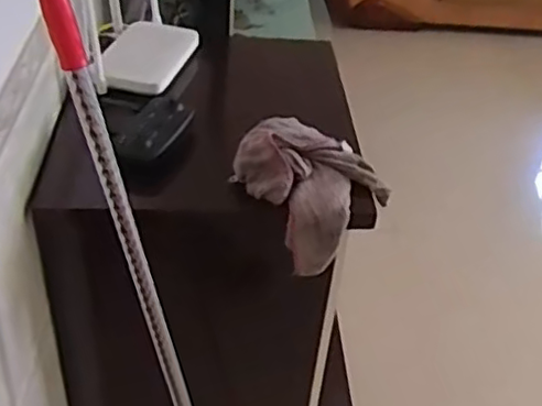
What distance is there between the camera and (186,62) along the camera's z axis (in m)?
1.153

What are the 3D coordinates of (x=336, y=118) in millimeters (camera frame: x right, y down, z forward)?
(132, -170, 1395)

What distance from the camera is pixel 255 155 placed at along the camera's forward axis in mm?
930

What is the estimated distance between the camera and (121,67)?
1.096 meters

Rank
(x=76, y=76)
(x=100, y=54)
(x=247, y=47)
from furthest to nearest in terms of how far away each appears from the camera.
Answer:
(x=247, y=47), (x=100, y=54), (x=76, y=76)

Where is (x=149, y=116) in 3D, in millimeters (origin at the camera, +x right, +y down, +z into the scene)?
(-170, -122, 984)

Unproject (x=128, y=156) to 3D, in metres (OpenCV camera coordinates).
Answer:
(-0.190, -0.062, 0.941)

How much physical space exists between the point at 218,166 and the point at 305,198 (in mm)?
577

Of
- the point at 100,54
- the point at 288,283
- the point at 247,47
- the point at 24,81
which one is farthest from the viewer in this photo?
the point at 247,47

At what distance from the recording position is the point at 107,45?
3.889ft

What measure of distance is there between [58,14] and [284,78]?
0.781 m

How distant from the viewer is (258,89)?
4.501ft

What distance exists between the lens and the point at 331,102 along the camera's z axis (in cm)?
137.3

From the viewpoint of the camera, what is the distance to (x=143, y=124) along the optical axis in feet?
3.182

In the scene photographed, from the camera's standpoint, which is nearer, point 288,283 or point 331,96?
point 288,283

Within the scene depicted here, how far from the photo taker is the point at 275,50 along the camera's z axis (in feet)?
4.326

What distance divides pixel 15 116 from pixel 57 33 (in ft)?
0.793

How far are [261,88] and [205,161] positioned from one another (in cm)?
20.5

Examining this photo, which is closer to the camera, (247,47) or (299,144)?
(299,144)

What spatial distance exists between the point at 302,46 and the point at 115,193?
26.69 inches

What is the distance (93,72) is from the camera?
106.1 centimetres

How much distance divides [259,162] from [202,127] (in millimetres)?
544

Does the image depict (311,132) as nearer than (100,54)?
Yes
